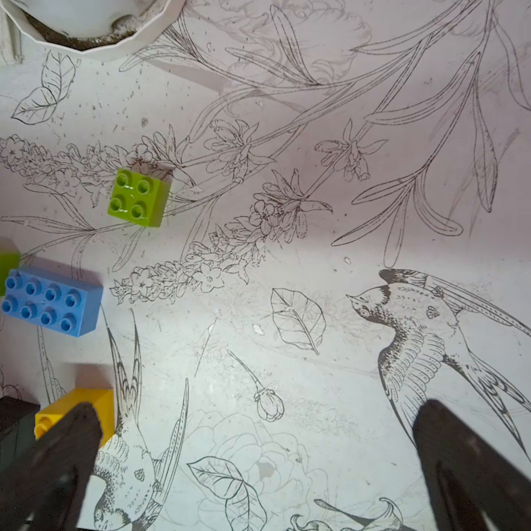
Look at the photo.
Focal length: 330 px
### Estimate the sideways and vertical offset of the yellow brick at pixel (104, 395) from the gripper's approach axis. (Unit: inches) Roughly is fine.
The gripper should go 4 in to the left and 5 in down.

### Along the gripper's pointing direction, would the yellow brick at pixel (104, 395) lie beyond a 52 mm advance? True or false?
True.

